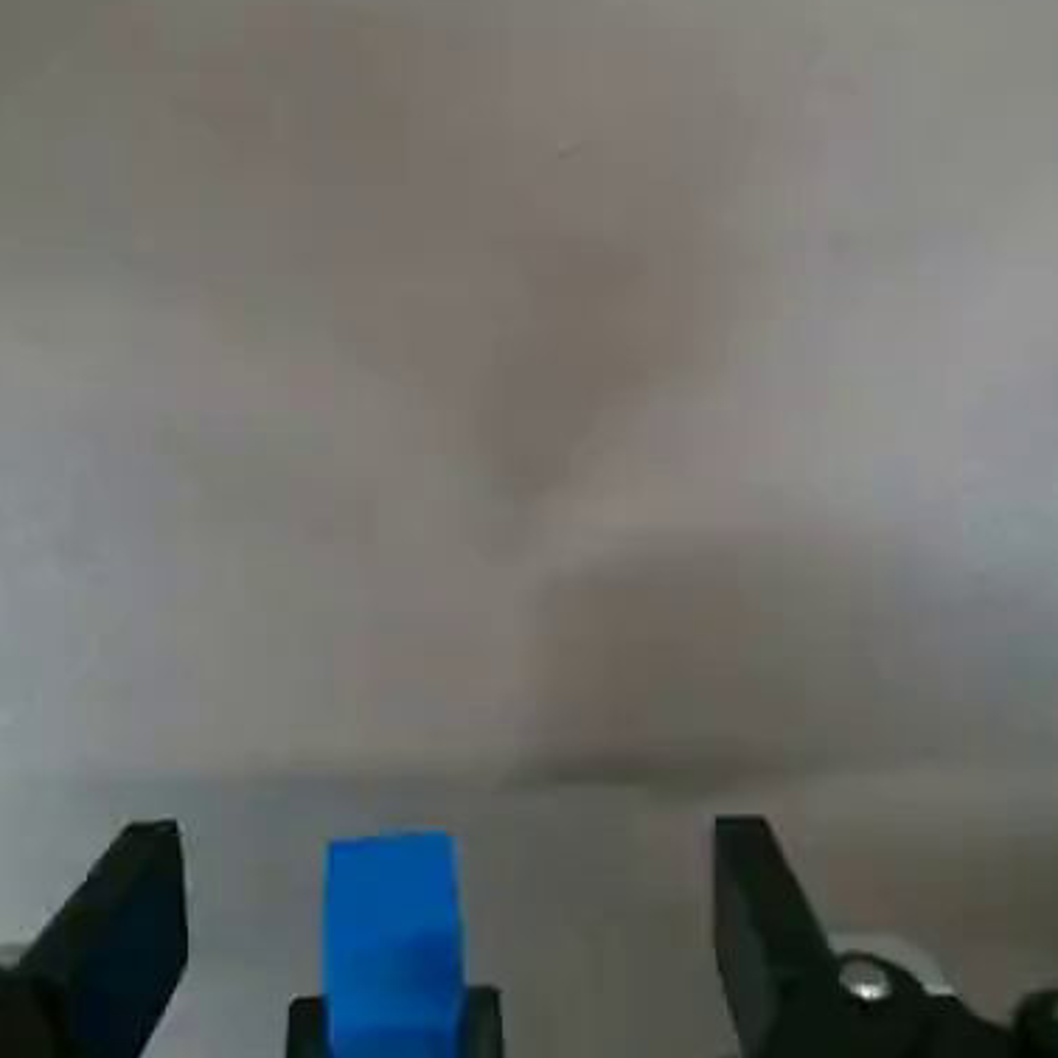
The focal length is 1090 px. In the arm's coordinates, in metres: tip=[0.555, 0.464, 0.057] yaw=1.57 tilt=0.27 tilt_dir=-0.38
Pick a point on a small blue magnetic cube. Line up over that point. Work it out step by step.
Small blue magnetic cube: pixel (391, 947)
Going straight down, the gripper lands at: (498, 657)
Error right in the image ≈ -0.009 m
Error up in the image ≈ -0.013 m
Image right, in the arm's axes = (cos(yaw), sin(yaw)) = (cos(1.57), sin(1.57)) = (0.001, 1.000)
Image up, in the arm's axes = (-sin(yaw), cos(yaw)) = (-1.000, 0.001)
Move = error right × image right + error up × image up = -0.009 × (0.001, 1.000) + (-0.013) × (-1.000, 0.001) = (0.013, -0.009) m
Target = tip + move = (0.555, 0.464) + (0.013, -0.009) = (0.568, 0.455) m
Distance to move = √(0.013² + (-0.009)²) = 0.016 m
Lined up before the move (within 0.02 m)? 0.016 < 0.02, so yes
